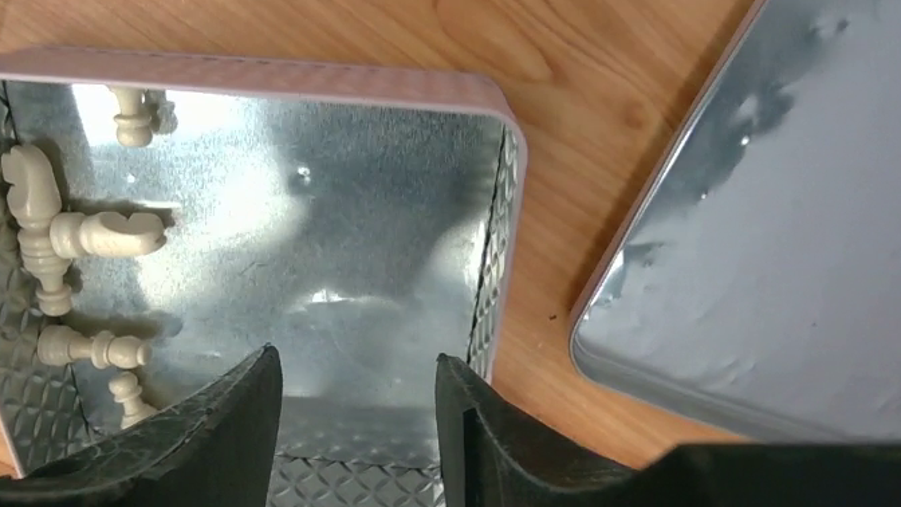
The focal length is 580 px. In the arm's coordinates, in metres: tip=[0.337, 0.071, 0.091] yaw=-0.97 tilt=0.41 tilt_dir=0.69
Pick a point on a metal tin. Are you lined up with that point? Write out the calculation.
Metal tin: pixel (766, 309)
Spot straight below the gripper: (372, 251)
Error right in the image ≈ 0.148 m
Error up in the image ≈ -0.020 m
Image right, in the arm's axes = (cos(yaw), sin(yaw)) = (cos(-0.97), sin(-0.97)) = (0.565, -0.825)
Image up, in the arm's axes = (-sin(yaw), cos(yaw)) = (0.825, 0.565)
Move = error right · image right + error up · image up = 0.148 · (0.565, -0.825) + (-0.020) · (0.825, 0.565) = (0.067, -0.133) m
Target = tip + move = (0.337, 0.071) + (0.067, -0.133) = (0.404, -0.062) m
Length of the move = √(0.067² + (-0.133)²) = 0.149 m
Lined up (within 0.02 m)? 0.149 ≥ 0.02, so no
